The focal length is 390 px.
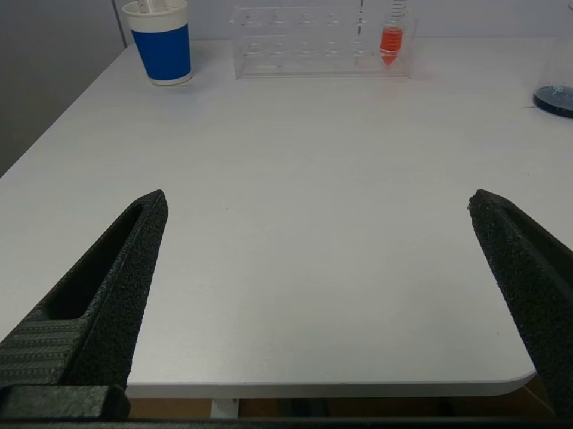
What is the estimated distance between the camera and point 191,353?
226 millimetres

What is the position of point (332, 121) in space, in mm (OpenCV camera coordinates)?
(53, -106, 435)

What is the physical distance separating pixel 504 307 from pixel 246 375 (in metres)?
0.17

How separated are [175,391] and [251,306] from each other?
66 millimetres

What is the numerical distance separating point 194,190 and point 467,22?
57.7 cm

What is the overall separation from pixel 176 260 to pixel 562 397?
0.803 feet

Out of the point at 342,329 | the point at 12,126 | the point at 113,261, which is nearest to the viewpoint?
the point at 113,261

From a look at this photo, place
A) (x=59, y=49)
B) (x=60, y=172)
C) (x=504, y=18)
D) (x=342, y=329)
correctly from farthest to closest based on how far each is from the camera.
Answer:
(x=59, y=49) > (x=504, y=18) > (x=60, y=172) > (x=342, y=329)

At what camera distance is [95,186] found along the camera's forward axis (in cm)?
35.1

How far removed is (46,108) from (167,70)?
1.517ft

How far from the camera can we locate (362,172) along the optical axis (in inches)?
14.15

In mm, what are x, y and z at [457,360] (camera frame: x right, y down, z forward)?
(97, 83, 218)

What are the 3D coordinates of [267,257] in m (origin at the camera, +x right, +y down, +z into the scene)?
(-0.014, 0.031, 0.282)

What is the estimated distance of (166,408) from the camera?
0.22m

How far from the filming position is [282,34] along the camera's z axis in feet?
1.75

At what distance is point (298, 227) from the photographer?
305 mm

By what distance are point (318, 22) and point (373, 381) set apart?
561 mm

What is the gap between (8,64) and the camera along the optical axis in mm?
738

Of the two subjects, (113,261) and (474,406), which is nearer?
(113,261)

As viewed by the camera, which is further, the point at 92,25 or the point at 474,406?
the point at 92,25

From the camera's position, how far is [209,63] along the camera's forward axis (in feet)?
1.91

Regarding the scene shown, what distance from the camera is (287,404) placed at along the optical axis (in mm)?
221

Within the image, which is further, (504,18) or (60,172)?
(504,18)
